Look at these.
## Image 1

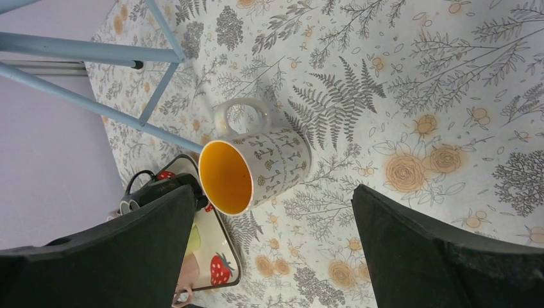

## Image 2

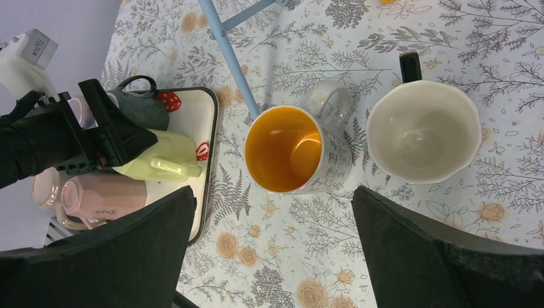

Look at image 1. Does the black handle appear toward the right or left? left
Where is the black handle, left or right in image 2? right
